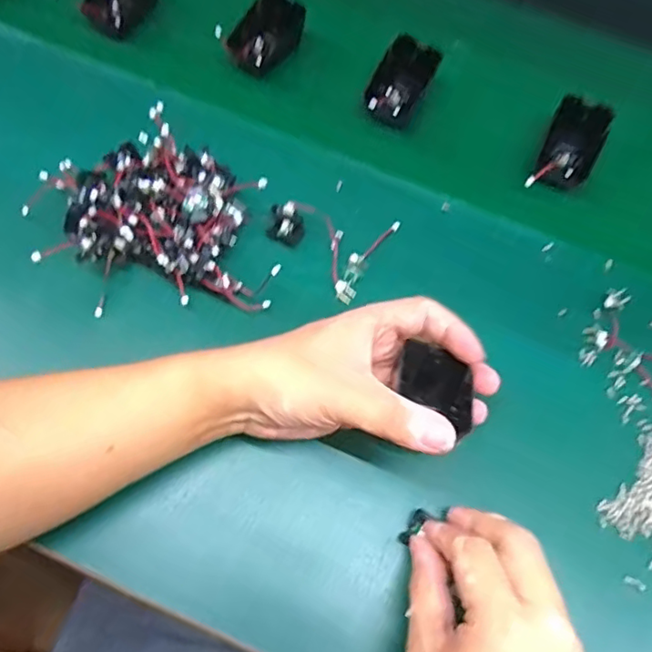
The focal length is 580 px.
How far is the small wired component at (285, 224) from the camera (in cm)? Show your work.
Edges: (289, 201), (289, 247)
Real size: about 3.5 cm
Apparent size = 247 - 201 = 46 px
Depth = focal length * real size / apparent size = 580 * 3.5 / 46 = 44.1 cm
